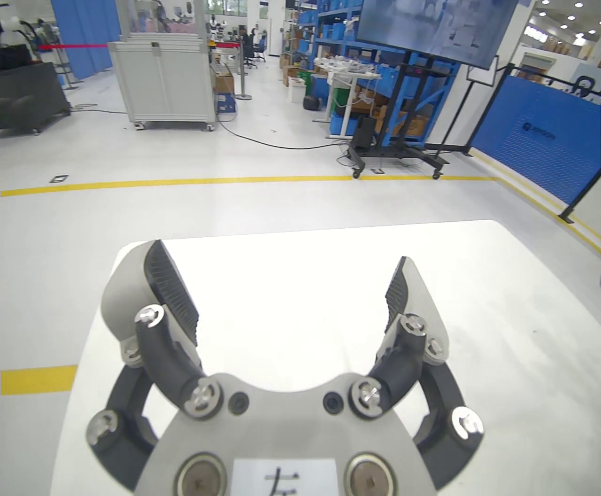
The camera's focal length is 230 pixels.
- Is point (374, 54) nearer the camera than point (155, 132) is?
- No.
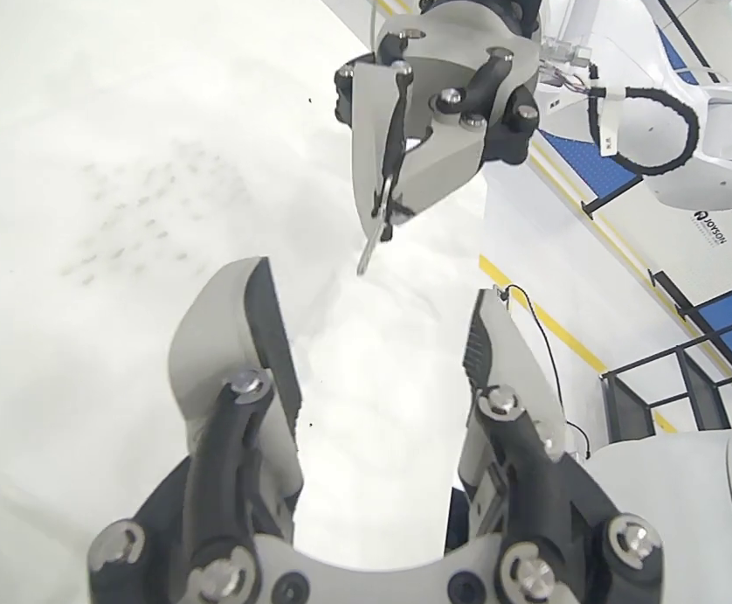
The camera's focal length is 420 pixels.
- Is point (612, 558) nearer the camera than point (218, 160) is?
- Yes.
